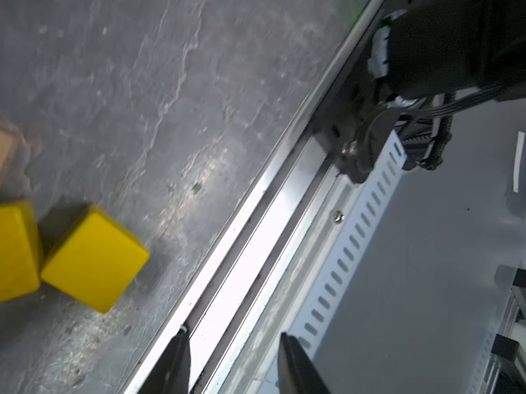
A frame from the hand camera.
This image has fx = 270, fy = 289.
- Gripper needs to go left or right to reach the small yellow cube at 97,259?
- Left for the small yellow cube at 97,259.
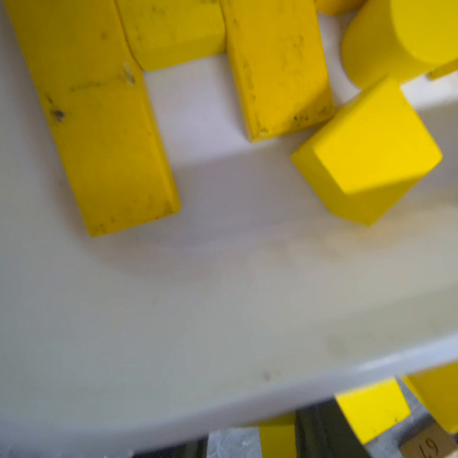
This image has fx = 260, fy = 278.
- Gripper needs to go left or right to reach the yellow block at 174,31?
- Left for the yellow block at 174,31.
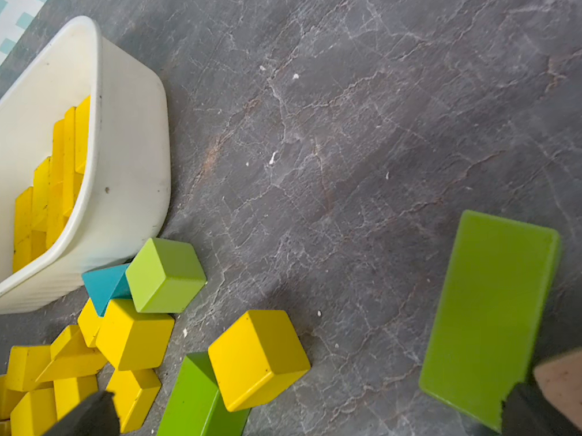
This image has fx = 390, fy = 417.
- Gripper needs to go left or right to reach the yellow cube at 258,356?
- Left for the yellow cube at 258,356.
